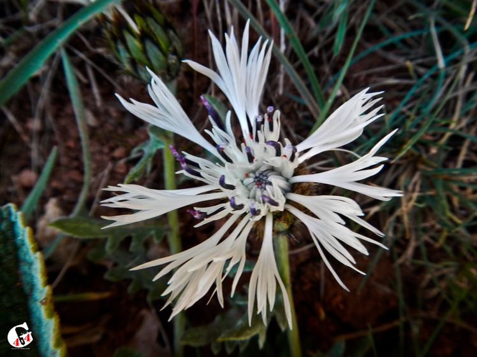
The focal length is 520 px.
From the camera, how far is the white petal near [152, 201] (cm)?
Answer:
9.4 centimeters or so.
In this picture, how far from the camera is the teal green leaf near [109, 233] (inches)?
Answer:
It's about 4.4 inches away.
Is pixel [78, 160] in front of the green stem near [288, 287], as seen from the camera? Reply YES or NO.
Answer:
NO
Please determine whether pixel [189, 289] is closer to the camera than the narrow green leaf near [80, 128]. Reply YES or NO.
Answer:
YES
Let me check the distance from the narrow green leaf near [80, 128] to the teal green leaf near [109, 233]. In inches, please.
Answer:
~1.0 inches
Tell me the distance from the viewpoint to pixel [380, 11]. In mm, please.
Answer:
Depth: 131 millimeters.
